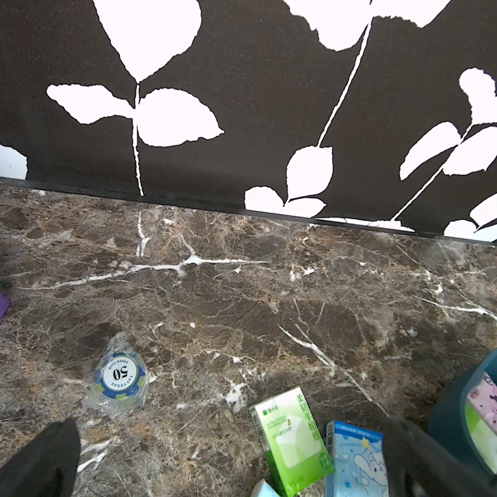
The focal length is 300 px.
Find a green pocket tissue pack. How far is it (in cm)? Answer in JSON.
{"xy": [299, 461], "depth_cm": 26.8}
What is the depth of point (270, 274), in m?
0.412
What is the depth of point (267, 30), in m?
0.311
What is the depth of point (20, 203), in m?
0.383
